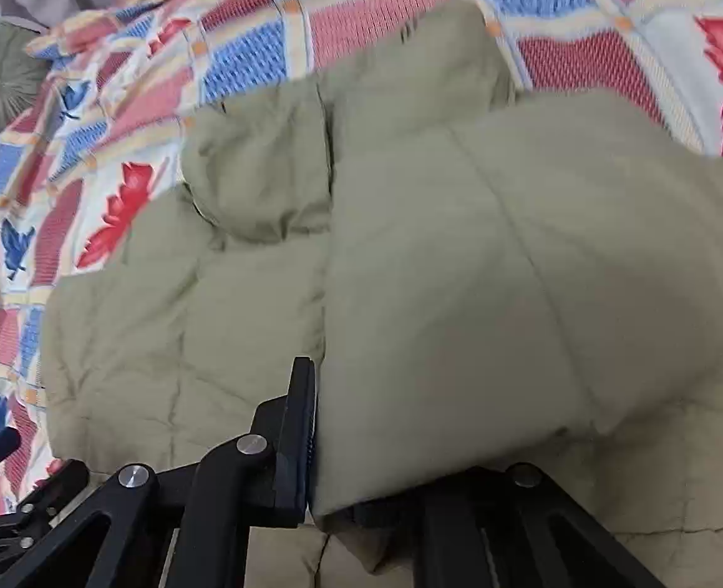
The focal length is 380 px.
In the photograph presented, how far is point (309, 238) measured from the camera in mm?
202

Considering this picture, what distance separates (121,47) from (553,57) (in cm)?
60.2

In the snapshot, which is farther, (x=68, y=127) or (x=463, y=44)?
(x=68, y=127)

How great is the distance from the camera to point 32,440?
0.976 ft

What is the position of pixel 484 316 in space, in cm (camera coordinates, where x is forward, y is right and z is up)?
(8.8, 2.9, -0.5)

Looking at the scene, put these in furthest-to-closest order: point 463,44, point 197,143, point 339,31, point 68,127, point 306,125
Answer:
point 68,127
point 339,31
point 197,143
point 306,125
point 463,44

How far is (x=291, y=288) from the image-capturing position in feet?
0.63

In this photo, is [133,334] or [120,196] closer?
[133,334]

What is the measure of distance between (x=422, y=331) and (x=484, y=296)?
0.02 meters

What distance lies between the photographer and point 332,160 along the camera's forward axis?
20.0 cm

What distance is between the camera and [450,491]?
6.6cm

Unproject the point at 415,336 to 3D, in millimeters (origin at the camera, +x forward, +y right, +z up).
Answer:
(92, 13, -10)

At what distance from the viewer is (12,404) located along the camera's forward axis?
0.34 metres

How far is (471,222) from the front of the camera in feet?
0.32

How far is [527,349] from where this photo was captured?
8.3cm

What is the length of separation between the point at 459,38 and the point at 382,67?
0.149 feet

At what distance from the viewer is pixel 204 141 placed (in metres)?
0.23

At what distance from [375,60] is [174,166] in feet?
0.77

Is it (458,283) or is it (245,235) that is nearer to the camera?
(458,283)

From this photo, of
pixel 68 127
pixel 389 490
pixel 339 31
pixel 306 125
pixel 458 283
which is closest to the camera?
pixel 389 490

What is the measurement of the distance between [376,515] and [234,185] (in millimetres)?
199

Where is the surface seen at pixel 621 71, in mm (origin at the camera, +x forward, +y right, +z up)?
(184, 181, 145)

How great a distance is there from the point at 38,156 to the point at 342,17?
1.868 feet
